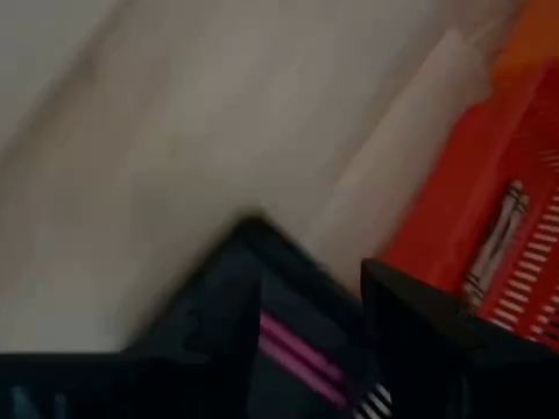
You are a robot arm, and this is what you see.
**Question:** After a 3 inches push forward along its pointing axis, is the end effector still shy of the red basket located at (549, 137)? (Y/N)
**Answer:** Y

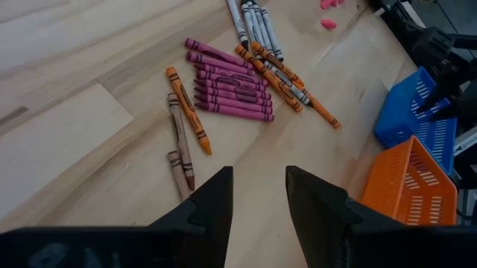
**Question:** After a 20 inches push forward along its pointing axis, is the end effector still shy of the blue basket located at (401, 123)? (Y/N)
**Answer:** N

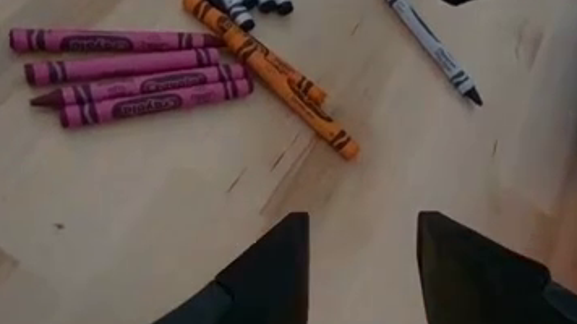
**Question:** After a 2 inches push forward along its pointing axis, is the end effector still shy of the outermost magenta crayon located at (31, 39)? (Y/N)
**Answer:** Y

